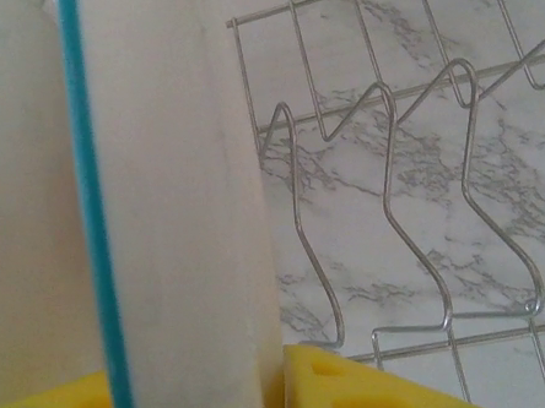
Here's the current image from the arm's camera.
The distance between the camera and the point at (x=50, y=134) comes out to 91 mm.
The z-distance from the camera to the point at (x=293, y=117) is 254 mm.
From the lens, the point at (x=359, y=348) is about 230 mm away.
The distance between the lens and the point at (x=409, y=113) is 243 mm.
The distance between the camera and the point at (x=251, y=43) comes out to 266 mm.
